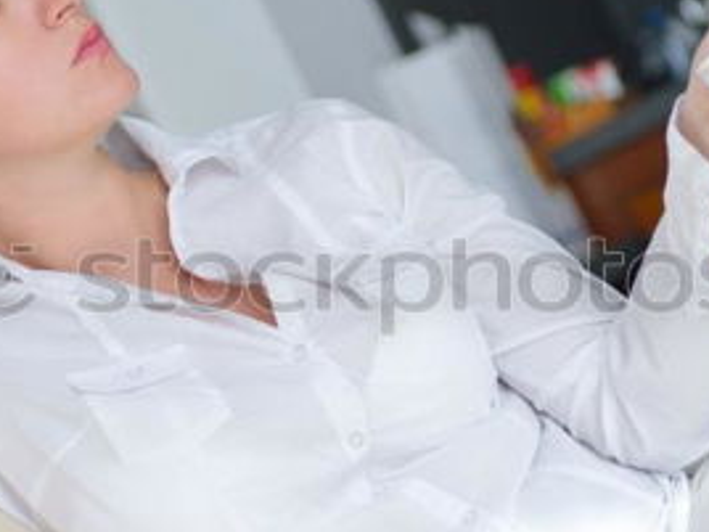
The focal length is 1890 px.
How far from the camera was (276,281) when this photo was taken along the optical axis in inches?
64.6

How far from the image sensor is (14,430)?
1.45 m

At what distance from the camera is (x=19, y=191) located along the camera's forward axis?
5.47ft

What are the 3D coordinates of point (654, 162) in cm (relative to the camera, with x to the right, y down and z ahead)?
(47, -16, 293)

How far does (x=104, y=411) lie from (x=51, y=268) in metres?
0.26

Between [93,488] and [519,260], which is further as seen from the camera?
[519,260]

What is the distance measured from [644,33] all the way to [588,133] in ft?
5.40

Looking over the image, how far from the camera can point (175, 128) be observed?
334 cm

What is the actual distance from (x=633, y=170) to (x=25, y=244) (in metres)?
1.46

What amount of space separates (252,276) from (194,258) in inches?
2.2

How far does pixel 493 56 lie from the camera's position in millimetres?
3561

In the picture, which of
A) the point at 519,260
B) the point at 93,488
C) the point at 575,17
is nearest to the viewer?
the point at 93,488

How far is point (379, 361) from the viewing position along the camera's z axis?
5.23 feet

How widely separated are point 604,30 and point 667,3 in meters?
0.18

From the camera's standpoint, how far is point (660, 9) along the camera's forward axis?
5003 mm

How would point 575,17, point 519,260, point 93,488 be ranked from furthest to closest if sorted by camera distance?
point 575,17, point 519,260, point 93,488

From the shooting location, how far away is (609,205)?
2.96 meters

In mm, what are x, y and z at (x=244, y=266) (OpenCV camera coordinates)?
(-99, 0, 1704)

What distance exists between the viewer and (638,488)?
1.57 m

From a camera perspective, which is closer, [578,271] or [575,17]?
[578,271]

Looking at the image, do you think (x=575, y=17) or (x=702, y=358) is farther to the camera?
(x=575, y=17)

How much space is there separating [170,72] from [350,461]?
6.27 ft

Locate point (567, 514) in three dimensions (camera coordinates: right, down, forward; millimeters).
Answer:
(175, 205, 1550)
